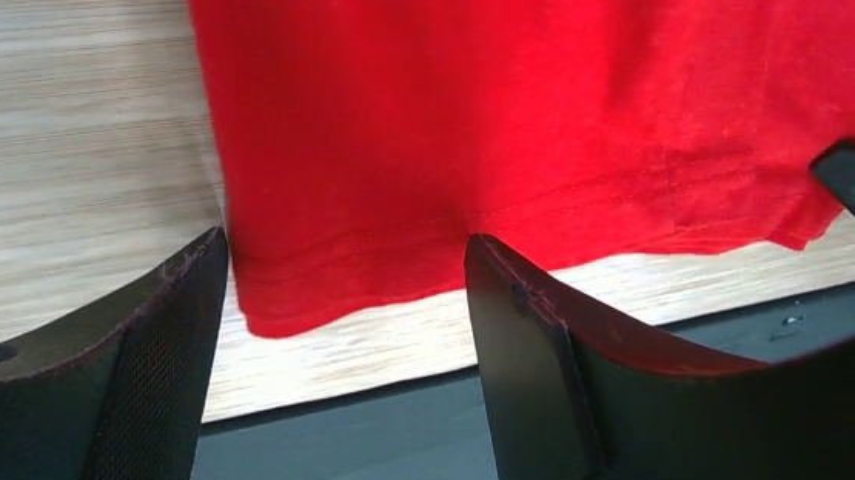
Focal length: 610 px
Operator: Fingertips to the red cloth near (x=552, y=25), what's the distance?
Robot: approx. 0.07 m
